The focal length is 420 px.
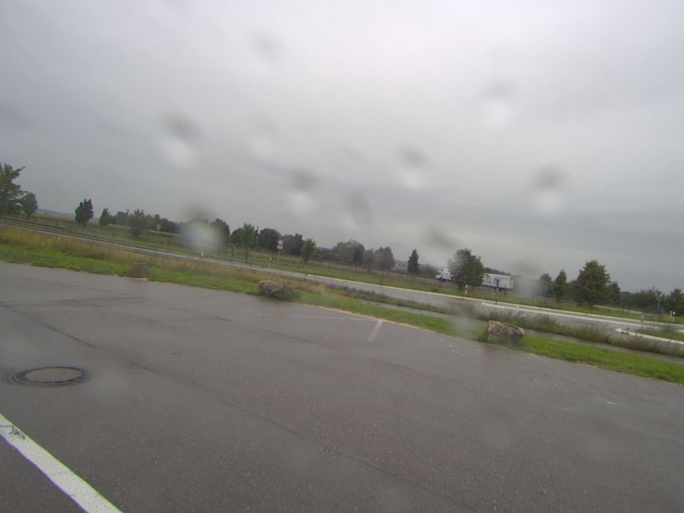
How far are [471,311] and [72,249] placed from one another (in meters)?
18.6

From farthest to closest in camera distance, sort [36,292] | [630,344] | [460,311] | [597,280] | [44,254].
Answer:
[597,280]
[460,311]
[630,344]
[44,254]
[36,292]

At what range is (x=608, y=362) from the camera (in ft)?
27.8

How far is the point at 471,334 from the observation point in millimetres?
10393

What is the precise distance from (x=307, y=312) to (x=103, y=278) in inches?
246

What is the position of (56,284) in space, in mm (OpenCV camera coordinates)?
(-6726, 650, 10431)

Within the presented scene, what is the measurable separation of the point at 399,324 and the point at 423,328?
1.97 ft

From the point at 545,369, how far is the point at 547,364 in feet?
1.53

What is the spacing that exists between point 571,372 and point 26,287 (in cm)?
1131

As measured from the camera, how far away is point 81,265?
46.6 feet

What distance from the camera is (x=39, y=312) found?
24.2ft

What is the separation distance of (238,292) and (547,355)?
8.75 metres

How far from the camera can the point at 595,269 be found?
46681 mm

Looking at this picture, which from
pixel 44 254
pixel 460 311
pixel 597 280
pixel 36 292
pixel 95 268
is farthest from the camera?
pixel 597 280

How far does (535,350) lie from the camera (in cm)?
886

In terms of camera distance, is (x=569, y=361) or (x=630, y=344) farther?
(x=630, y=344)

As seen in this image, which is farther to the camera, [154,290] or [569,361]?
[154,290]

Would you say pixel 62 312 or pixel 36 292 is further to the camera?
pixel 36 292

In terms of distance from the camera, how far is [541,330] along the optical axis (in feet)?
69.7

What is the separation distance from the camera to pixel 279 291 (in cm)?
1248

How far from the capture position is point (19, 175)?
58.0 metres

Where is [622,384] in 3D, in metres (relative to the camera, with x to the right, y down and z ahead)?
(4.63, 2.04, 6.62)

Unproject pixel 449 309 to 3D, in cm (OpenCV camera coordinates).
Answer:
(634, 299, 2425)
